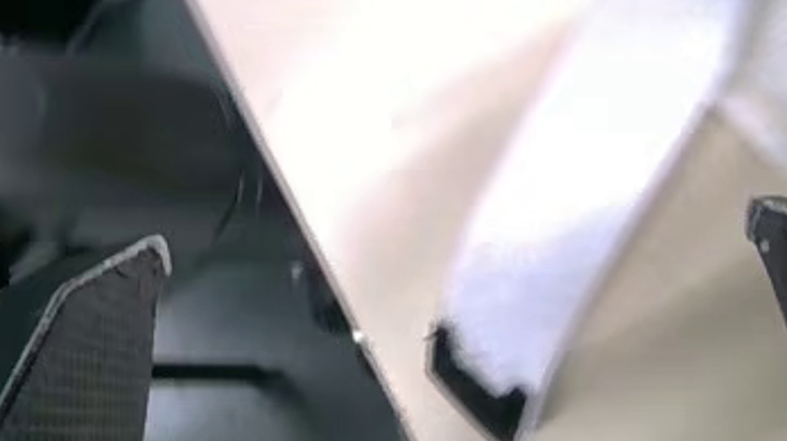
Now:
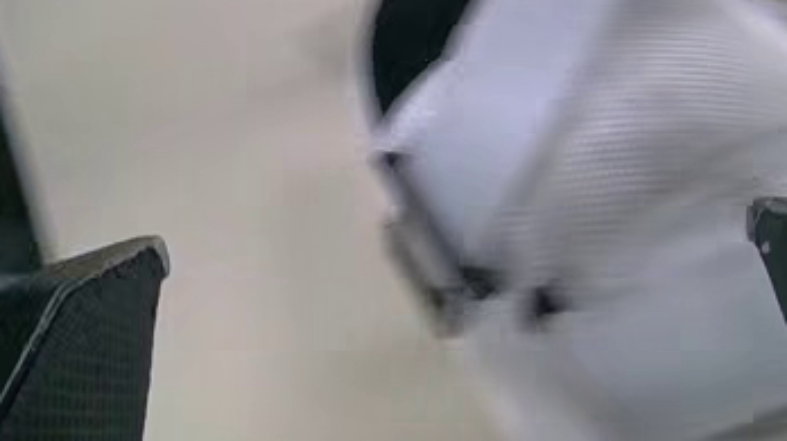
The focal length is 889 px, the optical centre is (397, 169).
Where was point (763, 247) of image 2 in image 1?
on the gripper
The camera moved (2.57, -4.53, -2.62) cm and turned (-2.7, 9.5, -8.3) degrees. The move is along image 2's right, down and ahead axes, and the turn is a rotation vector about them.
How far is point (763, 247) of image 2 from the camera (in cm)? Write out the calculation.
Same point in image 1: it moves with the camera, so can't triangulate
Depth ≈ 10.3 cm
